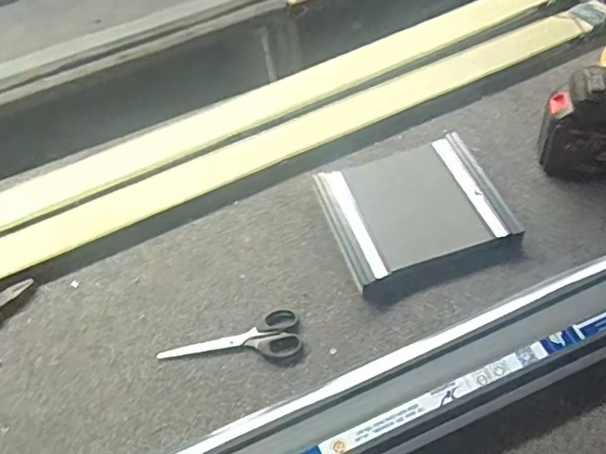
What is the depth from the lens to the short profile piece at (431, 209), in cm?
72.8
